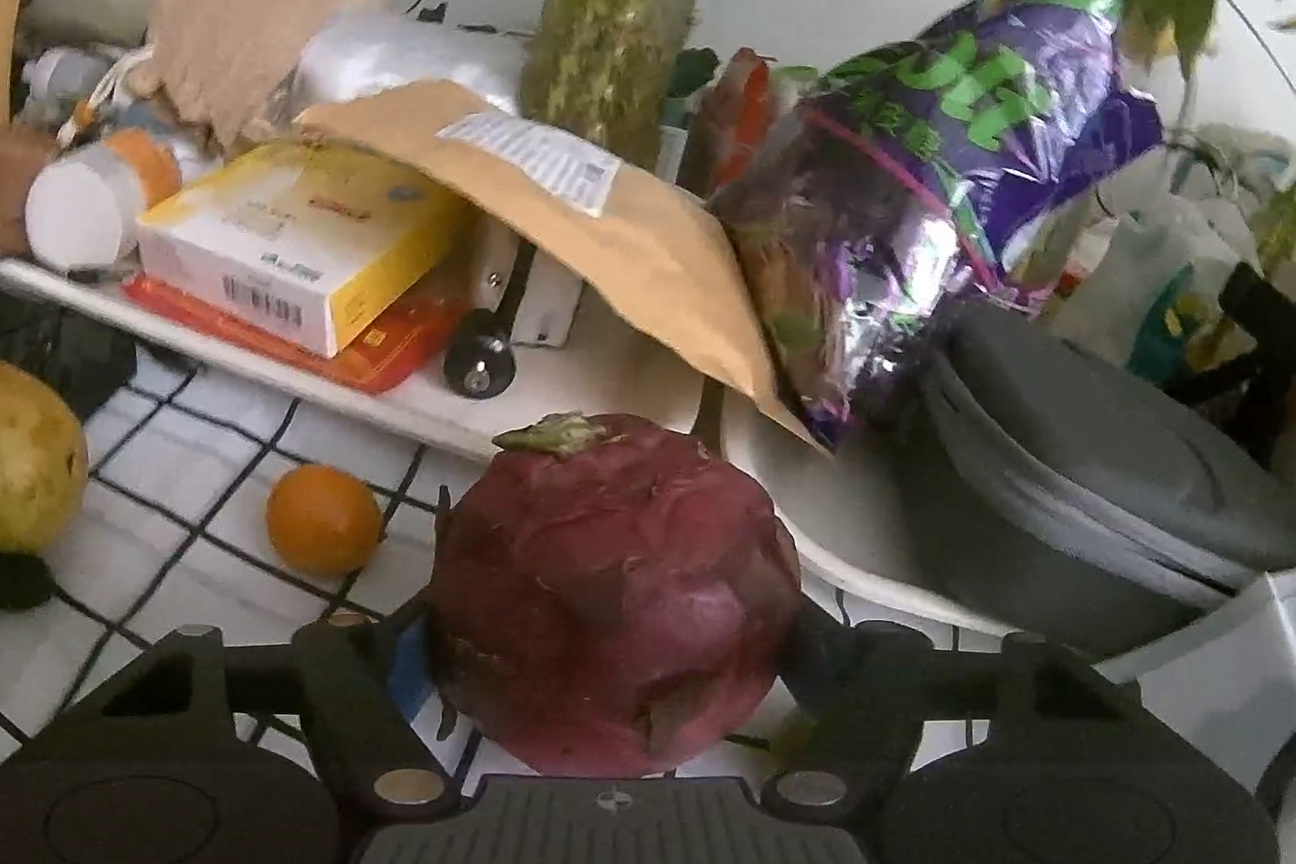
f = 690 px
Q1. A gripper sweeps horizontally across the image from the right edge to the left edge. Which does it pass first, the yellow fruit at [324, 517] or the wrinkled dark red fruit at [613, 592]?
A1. The wrinkled dark red fruit.

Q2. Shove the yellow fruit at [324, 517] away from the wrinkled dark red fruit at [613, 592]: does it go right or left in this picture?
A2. Left.

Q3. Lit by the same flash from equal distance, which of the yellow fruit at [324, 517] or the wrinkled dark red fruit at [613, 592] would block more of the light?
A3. The wrinkled dark red fruit.

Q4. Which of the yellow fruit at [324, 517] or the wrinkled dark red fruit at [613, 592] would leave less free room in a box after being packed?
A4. The wrinkled dark red fruit.

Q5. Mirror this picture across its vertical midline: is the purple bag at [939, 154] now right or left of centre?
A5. Left.

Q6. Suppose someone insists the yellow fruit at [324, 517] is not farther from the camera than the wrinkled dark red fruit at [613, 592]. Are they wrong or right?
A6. Wrong.

